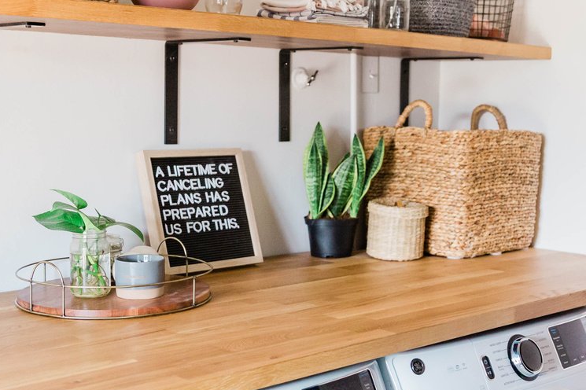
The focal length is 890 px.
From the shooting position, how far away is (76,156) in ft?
6.29

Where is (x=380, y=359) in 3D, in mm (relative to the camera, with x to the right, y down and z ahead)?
(157, 296, 1611)

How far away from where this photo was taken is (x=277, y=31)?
5.98 ft

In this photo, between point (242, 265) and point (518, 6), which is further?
point (518, 6)

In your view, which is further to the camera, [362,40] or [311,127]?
[311,127]

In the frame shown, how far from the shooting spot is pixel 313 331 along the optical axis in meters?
1.55

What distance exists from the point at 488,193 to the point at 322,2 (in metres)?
0.72

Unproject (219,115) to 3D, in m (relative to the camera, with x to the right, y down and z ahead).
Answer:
(-0.18, -0.19, 2.18)

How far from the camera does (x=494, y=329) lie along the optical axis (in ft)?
5.93

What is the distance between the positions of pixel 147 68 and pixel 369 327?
2.70 ft

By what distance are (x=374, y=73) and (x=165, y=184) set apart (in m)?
0.80

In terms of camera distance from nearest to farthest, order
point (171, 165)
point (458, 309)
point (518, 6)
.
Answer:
point (458, 309)
point (171, 165)
point (518, 6)

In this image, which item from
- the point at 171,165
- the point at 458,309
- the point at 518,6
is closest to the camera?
the point at 458,309

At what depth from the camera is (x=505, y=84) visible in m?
2.58

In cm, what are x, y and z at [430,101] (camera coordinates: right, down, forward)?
(42, -28, 272)

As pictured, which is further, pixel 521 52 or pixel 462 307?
pixel 521 52

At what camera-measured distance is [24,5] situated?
4.71 feet

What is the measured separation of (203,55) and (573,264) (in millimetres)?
1063

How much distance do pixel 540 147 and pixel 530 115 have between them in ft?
0.33

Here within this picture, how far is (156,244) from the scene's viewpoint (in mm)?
2001

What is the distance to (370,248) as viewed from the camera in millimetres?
2328

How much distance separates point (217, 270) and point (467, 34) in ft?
2.98

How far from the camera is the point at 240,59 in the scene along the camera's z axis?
7.26 ft
